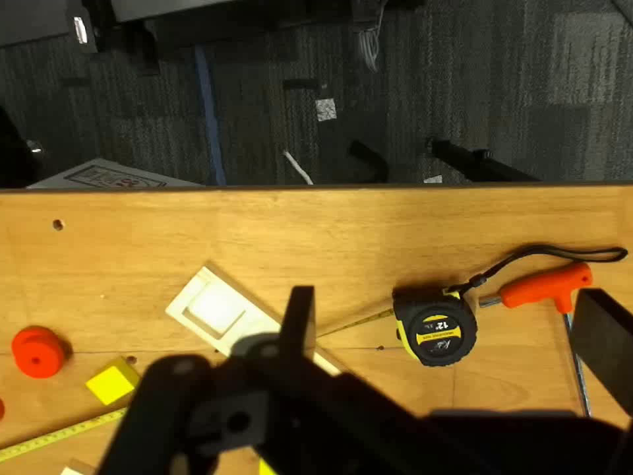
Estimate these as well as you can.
point (x=475, y=140) z-depth = 127.2 cm
relative depth the tape measure @ (x=437, y=330) wrt point (x=457, y=444) = 30.7 cm
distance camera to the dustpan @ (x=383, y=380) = not visible
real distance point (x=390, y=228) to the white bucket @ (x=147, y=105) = no white bucket in this image
